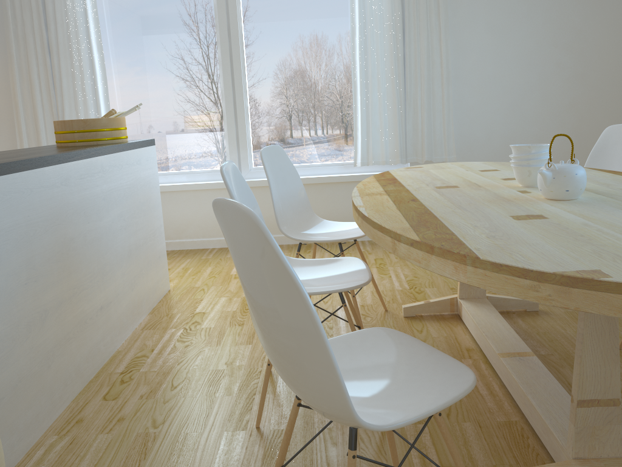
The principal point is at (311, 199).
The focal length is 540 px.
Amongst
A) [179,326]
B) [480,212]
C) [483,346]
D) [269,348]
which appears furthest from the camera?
[179,326]

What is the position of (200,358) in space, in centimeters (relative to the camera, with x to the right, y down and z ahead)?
(-49, 71, 240)

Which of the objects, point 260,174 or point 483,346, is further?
point 260,174

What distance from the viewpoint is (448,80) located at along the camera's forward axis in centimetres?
409

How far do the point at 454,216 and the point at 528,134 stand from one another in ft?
9.77

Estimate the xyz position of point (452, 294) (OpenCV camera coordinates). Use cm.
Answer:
(80, 53, 301)

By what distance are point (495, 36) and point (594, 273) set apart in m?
3.50

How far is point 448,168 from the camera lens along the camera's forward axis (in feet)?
9.13

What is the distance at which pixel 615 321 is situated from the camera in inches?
54.3

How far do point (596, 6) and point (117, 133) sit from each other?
3.55 m

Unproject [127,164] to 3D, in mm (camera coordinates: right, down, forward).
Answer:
(-955, -182, 2795)

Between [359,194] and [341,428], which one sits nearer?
[341,428]

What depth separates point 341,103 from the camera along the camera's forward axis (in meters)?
4.30

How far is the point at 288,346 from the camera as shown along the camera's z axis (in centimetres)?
101

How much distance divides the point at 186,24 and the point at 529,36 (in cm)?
265

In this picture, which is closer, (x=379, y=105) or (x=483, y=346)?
(x=483, y=346)

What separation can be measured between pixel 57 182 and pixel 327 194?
8.25 ft

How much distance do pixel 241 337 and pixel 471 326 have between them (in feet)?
3.55

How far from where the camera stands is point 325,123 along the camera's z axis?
14.2ft

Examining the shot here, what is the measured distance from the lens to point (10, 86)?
4254mm

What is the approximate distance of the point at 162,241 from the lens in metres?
3.31

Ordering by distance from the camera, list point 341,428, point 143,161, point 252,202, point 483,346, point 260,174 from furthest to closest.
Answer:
point 260,174 → point 143,161 → point 483,346 → point 252,202 → point 341,428

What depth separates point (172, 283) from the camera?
3533 mm
